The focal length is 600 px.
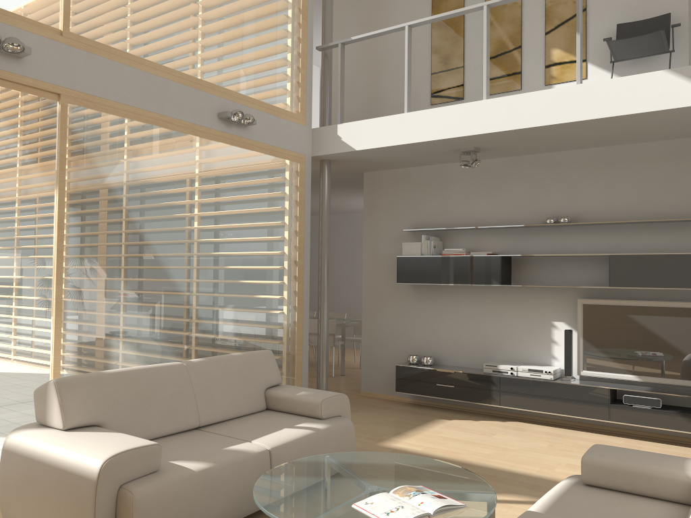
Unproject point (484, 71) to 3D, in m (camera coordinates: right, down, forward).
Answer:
(1.24, -1.67, 5.34)

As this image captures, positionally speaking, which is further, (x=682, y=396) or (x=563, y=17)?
(x=563, y=17)

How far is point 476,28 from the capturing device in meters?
6.52

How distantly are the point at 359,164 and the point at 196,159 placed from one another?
7.29ft

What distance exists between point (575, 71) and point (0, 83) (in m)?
4.99

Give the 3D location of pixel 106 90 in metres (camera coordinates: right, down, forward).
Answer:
(-1.75, -1.24, 4.38)

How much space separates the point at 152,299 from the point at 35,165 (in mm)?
1308

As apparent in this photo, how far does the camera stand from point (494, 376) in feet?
19.6

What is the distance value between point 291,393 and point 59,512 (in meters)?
1.77

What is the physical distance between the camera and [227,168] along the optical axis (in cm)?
538

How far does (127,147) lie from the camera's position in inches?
178

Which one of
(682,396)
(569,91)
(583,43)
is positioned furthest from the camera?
(583,43)

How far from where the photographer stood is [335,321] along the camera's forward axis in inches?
335

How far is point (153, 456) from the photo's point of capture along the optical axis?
9.83 ft

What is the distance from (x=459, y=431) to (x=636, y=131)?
10.1ft

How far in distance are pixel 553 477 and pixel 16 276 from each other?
3927 millimetres

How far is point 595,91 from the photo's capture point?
4753 millimetres

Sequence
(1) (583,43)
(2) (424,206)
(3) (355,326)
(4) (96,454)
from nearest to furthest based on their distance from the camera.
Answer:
(4) (96,454) < (1) (583,43) < (2) (424,206) < (3) (355,326)

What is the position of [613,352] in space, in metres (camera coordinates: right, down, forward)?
(2.49, 0.87, 5.55)

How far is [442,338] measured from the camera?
21.8 ft

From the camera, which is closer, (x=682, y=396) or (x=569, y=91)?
(x=569, y=91)

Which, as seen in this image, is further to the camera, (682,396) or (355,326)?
(355,326)

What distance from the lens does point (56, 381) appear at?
3260 millimetres
